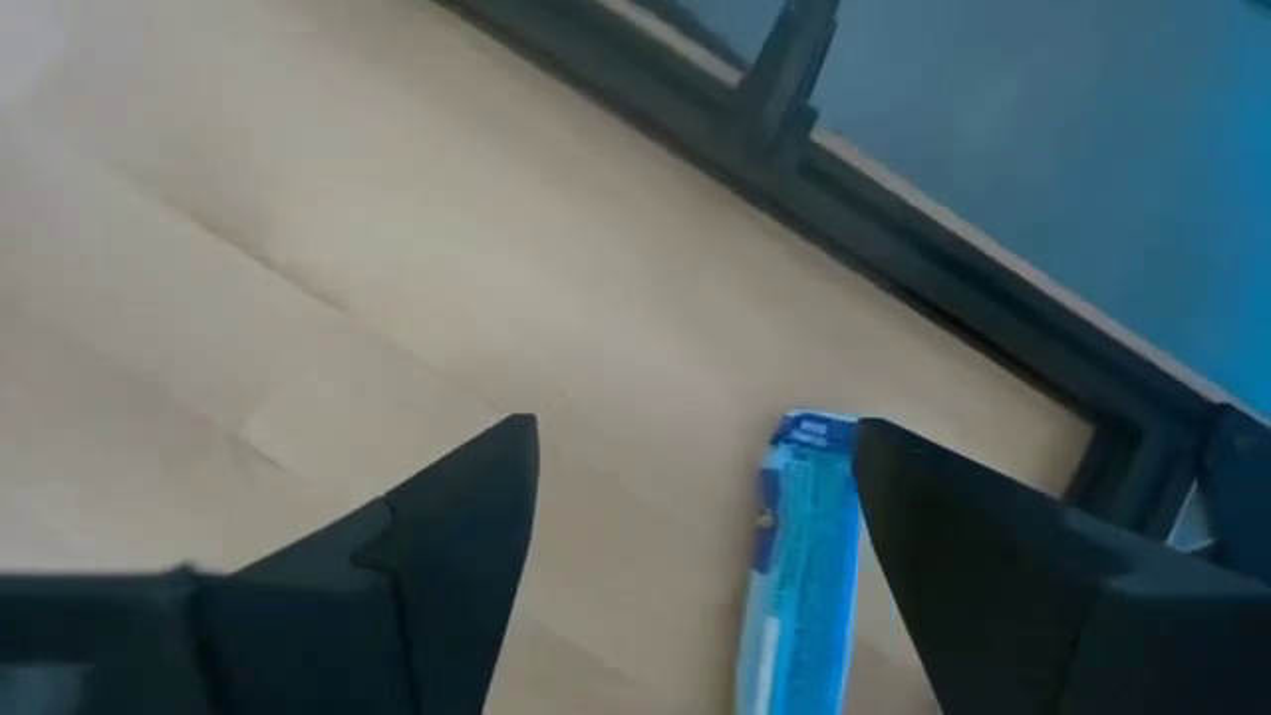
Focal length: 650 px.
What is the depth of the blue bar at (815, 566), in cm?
18.0
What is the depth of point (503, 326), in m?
0.200
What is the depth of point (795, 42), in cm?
17.9
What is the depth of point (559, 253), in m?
0.204
